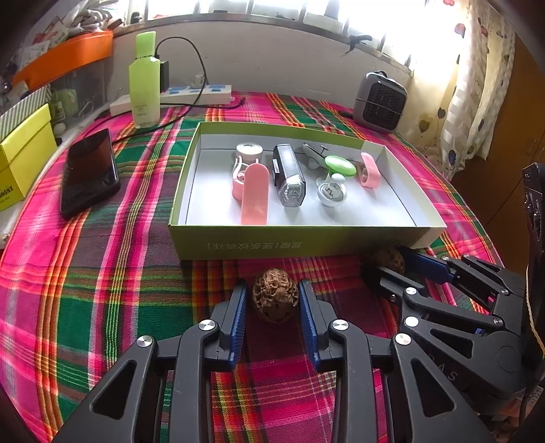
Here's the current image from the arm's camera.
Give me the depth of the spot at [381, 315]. About 130 millimetres.
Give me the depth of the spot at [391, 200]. About 221 millimetres.
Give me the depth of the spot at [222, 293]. About 124 millimetres.
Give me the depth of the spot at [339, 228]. About 126 millimetres.
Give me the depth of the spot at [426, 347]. About 61 millimetres.
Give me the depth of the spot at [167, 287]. About 119 millimetres.
